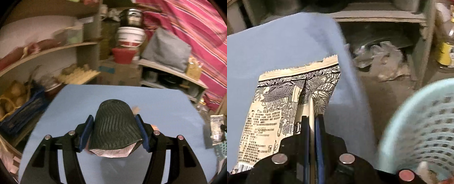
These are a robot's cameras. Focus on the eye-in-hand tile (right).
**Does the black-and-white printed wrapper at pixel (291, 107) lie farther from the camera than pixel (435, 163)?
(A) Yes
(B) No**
B

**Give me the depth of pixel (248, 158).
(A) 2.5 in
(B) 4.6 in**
B

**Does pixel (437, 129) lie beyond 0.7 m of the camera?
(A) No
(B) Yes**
A

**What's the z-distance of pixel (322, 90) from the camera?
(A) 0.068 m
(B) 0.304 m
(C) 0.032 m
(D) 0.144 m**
D

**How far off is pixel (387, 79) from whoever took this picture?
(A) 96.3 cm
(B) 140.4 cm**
A

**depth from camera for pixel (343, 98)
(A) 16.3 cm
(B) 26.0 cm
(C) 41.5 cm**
B

